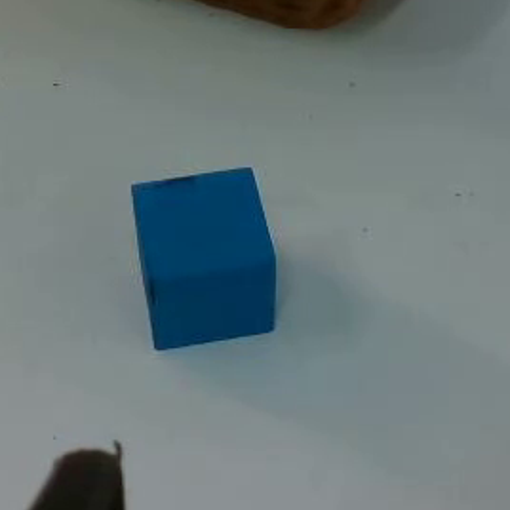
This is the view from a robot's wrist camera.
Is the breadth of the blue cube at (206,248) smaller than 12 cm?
Yes

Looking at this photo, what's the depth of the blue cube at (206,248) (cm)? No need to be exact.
About 44 cm

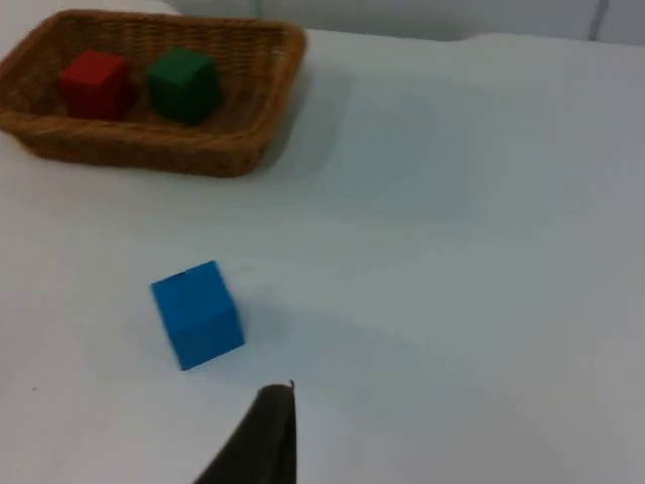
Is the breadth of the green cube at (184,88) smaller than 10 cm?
Yes

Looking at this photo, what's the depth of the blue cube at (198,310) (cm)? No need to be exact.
About 42 cm

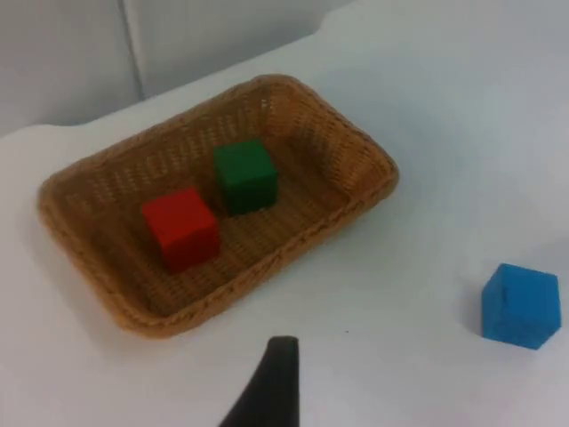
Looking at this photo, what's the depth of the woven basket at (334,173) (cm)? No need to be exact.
About 57 cm

